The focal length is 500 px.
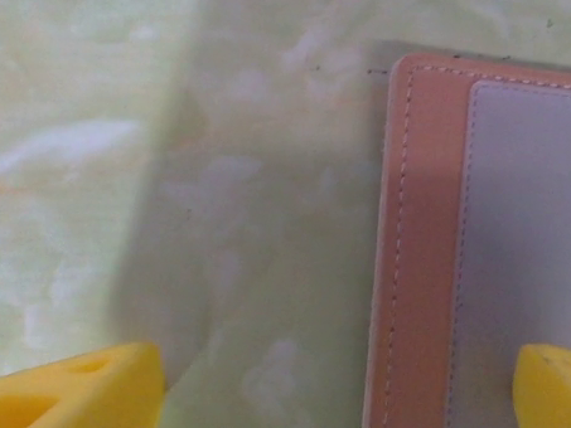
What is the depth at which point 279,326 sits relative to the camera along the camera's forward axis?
0.331 ft

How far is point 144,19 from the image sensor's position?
4.07 inches

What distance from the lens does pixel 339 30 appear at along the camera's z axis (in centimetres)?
10.3

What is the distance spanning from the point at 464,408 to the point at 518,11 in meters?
0.086

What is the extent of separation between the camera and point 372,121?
0.103m

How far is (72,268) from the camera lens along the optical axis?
10.1 centimetres

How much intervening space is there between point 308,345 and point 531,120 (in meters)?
0.068

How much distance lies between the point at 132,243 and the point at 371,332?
51 millimetres

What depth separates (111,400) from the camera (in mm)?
78

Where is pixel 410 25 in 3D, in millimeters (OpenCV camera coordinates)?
(27, -41, 103)

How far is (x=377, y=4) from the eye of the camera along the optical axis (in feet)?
0.339

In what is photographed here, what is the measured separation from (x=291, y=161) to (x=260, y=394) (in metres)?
0.047

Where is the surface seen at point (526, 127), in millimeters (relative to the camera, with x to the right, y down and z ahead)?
(52, -19, 102)

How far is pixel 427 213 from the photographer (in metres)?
0.102

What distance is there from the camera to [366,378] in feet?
0.330

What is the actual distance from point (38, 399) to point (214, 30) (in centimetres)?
7.3

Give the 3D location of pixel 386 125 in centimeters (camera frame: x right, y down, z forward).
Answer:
(2.1, -1.9, 10.2)

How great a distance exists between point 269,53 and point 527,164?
0.060 meters
